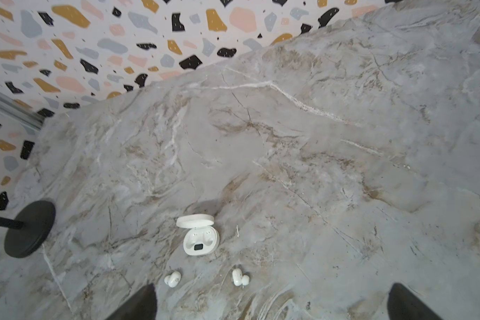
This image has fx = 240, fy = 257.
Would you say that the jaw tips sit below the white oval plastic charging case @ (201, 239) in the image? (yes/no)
Yes
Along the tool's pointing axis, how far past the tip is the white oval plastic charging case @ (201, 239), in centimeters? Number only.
22.2
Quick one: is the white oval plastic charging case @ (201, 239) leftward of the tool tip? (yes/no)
Yes
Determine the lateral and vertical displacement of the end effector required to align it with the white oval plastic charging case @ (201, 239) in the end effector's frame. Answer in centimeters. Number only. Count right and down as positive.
[-10.8, 18.5]
